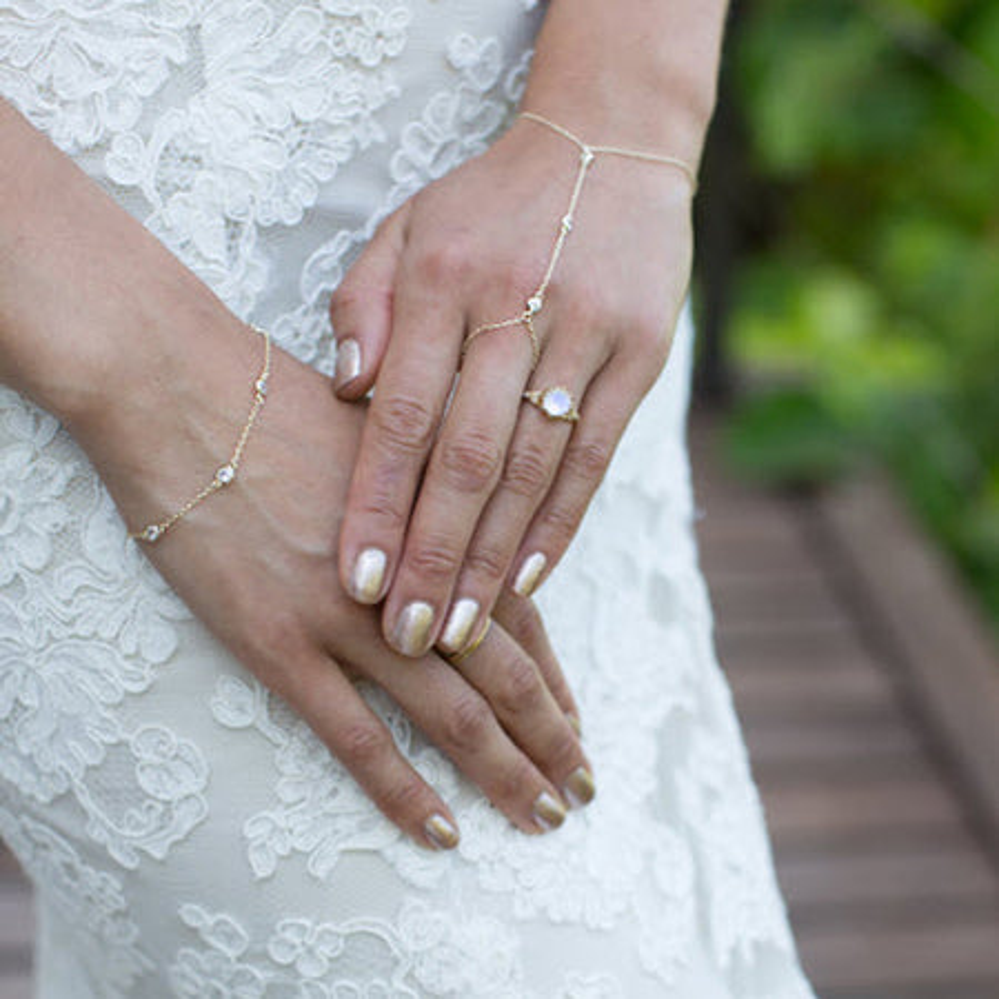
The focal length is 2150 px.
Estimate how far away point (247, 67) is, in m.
0.702
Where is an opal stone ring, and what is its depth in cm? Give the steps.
Pixel: (553, 402)
Edges: (527, 391), (578, 414)
Apparent span = sqrt((578 - 527)^2 + (414 - 391)^2) = 56 px
Real span: about 1.8 cm
Depth = focal length * real span / apparent span = 2150 * 1.8 / 56 = 69.1 cm
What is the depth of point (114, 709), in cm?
68.9
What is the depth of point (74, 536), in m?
0.686
